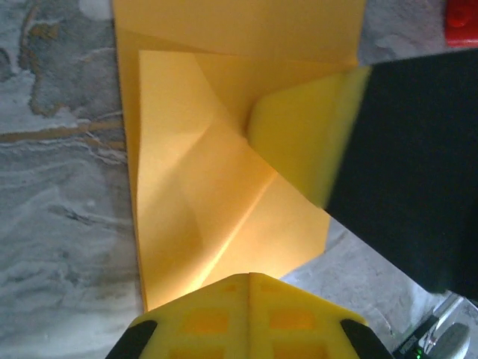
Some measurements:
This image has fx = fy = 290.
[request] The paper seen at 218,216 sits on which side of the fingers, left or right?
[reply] I'm going with left.
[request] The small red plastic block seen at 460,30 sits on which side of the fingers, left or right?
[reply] I'm going with right.
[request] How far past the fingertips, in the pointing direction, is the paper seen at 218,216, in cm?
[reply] Roughly 1.9 centimeters ahead of the tips.
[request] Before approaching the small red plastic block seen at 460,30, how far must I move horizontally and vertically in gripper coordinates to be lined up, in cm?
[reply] Shift 11.9 centimeters right and 7.7 centimeters up.
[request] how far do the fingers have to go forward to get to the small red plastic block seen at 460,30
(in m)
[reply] 0.115 meters forward.
